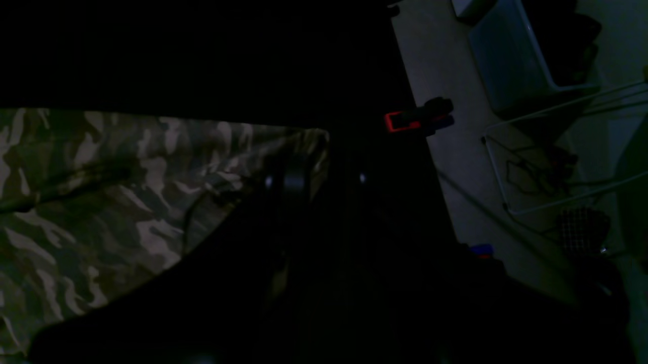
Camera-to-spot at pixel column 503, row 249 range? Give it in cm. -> Approximately 152 cm
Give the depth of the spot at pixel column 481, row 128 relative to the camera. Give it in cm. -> Approximately 164 cm
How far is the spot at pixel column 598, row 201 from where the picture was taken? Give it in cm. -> Approximately 162 cm
